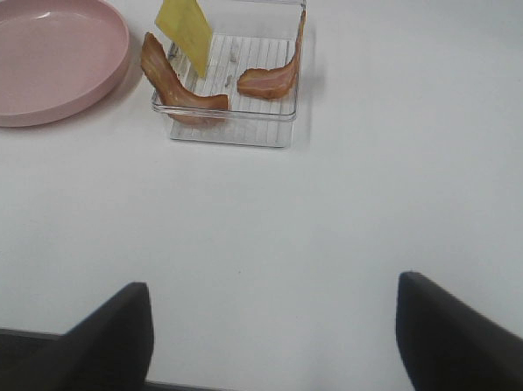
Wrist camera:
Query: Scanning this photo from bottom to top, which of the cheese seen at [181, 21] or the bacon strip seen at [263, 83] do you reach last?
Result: The cheese
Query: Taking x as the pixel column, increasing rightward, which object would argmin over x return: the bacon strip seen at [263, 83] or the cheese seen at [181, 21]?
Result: The cheese
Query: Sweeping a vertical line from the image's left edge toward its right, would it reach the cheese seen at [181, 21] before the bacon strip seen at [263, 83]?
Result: Yes
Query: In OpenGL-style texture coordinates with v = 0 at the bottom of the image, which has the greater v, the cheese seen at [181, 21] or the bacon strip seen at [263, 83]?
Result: The cheese
